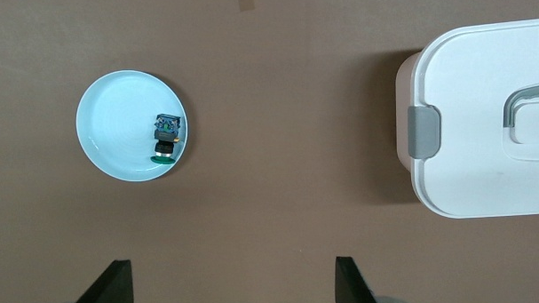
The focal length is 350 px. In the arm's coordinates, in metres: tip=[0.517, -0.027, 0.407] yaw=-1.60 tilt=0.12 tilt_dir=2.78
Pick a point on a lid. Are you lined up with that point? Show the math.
Lid: at (474, 79)
Spot straight below the gripper: (261, 122)
Gap right in the picture: about 0.256 m
Gap up in the picture: about 0.073 m
Picture right, in the arm's axes = (cos(yaw), sin(yaw)) = (cos(-1.60), sin(-1.60)) = (-0.029, -1.000)
Picture up, in the arm's axes = (-sin(yaw), cos(yaw)) = (1.000, -0.029)
Move = gap right * picture right + gap up * picture up = 0.256 * (-0.029, -1.000) + 0.073 * (1.000, -0.029) = (0.066, -0.258) m
Goal = tip + move = (0.517, -0.027) + (0.066, -0.258) = (0.583, -0.285) m
Length of the move = sqrt(0.066^2 + (-0.258)^2) = 0.266 m
Lined up (within 0.02 m)? 0.266 >= 0.02, so no
